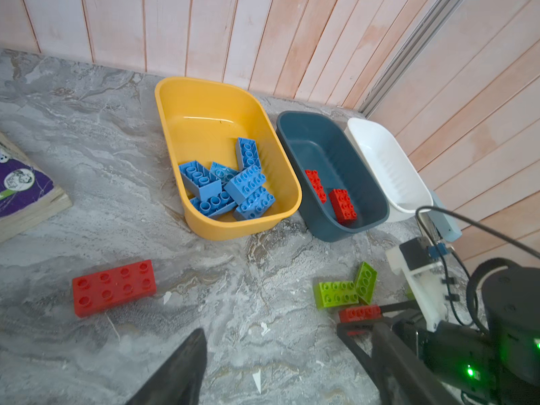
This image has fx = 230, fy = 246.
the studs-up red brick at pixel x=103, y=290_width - 3 cm
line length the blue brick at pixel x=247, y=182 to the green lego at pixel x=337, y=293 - 20 cm
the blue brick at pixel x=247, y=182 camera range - 33 cm
